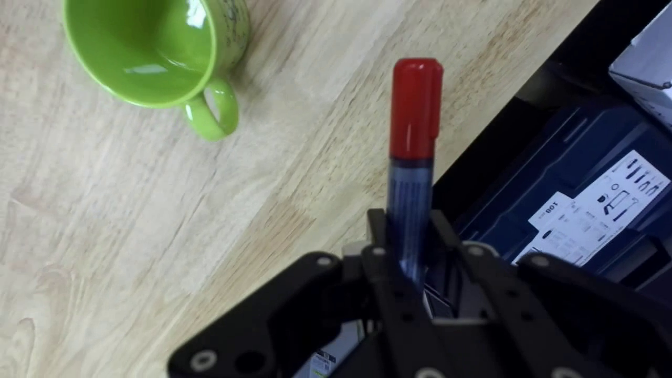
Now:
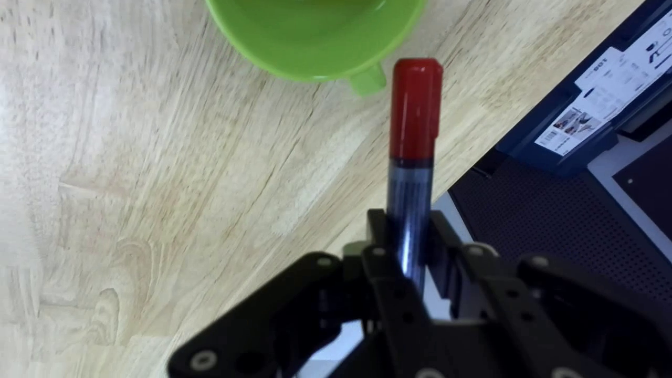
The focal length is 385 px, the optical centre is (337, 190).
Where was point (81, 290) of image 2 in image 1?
[4, 313]
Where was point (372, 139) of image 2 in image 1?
[269, 207]
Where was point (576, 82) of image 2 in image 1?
[530, 220]
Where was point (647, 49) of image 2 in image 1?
[598, 200]
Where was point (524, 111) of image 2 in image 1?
hidden
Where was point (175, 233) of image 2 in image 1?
[94, 268]
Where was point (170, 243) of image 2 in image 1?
[88, 279]
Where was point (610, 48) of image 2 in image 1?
[557, 193]
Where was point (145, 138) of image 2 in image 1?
[81, 171]
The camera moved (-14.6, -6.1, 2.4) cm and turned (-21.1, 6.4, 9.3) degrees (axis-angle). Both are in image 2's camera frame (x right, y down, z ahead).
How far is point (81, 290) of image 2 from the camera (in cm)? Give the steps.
Same point in image 1: (4, 313)
Lens distortion: small
Corrected for the turn = (4, 313) rotated by (21.1, -6.4, -9.3) degrees = (-35, 229)
Parallax in x = -35 - 81 = -116 px
Pixels from centre = -35 - 337 = -372 px
Depth = (focal length × move right - pixels from centre × move ahead) / parallax = (385 × (-14.6) - (-372) × 2.4) / (-116) = (-5621 - (-892.8)) / (-116) = -4728.2 / (-116) = 40.8 cm
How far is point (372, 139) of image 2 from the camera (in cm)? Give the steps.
Same point in image 1: (269, 207)
Lens distortion: small
Corrected for the turn = (269, 207) rotated by (21.1, -6.4, -9.3) degrees = (211, 75)
Parallax in x = 211 - 372 = -161 px
Pixels from centre = 211 - 337 = -126 px
Depth = (focal length × move right - pixels from centre × move ahead) / parallax = (385 × (-14.6) - (-126) × 2.4) / (-161) = (-5621 - (-302.4)) / (-161) = -5318.6 / (-161) = 33.0 cm
